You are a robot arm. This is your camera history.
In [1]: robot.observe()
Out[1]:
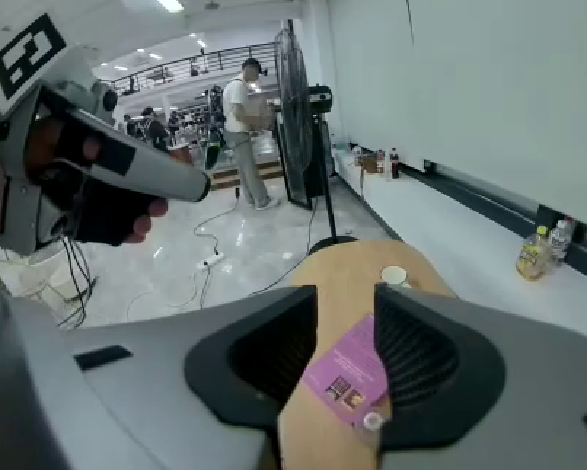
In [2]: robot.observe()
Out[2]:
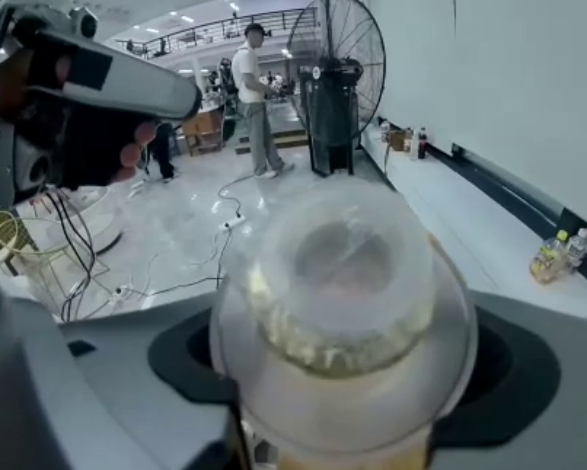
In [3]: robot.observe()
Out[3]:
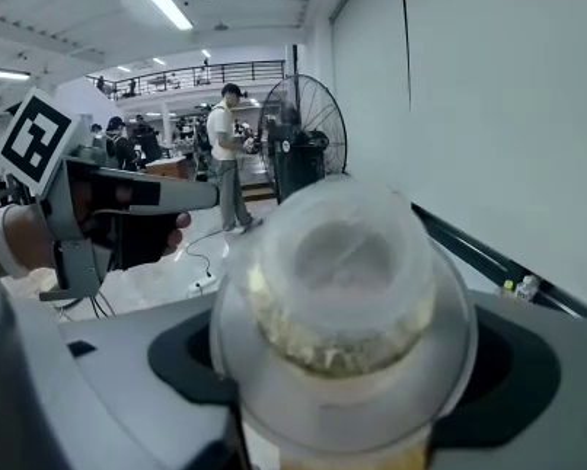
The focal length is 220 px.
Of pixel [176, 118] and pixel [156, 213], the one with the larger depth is pixel [176, 118].
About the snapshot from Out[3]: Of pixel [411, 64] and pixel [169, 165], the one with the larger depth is pixel [169, 165].
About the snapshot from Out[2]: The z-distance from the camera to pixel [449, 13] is 60 centimeters.
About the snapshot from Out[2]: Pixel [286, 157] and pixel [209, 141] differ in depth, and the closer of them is pixel [286, 157].
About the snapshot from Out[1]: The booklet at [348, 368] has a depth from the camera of 48 centimeters.
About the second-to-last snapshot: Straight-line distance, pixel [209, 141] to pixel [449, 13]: 410 centimeters.
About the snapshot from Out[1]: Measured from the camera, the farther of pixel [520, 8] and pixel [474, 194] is pixel [474, 194].
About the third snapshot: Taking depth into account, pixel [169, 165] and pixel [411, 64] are 398 centimeters apart.
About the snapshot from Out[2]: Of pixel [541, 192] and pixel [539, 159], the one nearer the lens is pixel [539, 159].
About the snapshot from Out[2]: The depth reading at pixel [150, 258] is 175 centimeters.
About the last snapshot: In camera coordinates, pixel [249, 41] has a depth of 289 centimeters.
